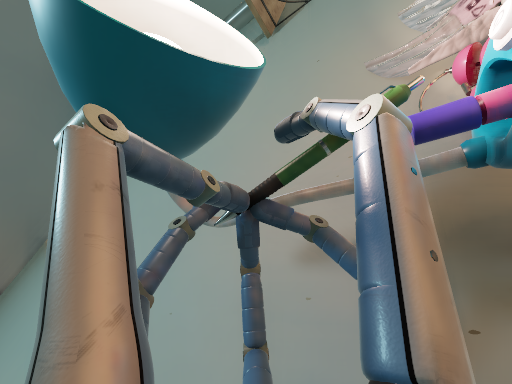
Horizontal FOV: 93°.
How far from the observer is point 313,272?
0.232 meters

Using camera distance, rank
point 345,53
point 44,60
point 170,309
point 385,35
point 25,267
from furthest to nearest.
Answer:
point 44,60, point 25,267, point 345,53, point 385,35, point 170,309

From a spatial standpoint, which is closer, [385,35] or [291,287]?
[291,287]

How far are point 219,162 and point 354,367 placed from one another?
1.427ft

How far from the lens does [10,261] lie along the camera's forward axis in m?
1.140

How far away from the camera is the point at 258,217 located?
5.76 inches

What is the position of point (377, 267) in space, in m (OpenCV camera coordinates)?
(0.022, 0.014, 0.045)

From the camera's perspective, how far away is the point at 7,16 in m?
1.371

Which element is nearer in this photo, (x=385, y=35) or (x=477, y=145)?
(x=477, y=145)

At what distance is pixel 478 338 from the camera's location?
5.60 inches

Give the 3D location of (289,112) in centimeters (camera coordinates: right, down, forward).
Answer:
(6.6, -15.7, 47.6)

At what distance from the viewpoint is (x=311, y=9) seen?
2.937 feet

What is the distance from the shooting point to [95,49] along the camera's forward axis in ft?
0.353

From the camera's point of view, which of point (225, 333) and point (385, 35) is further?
point (385, 35)

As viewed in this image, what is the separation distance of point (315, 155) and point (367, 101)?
0.059m

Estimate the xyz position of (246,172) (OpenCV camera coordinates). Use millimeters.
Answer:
(-17, -35, 431)

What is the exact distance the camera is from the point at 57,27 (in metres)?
0.107

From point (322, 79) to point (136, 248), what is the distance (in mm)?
519

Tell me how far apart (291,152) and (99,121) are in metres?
0.335

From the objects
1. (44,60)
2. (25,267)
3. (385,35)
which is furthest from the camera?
(44,60)

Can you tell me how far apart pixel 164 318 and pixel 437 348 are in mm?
354

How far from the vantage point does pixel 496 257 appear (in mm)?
160

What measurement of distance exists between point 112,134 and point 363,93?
0.384 metres
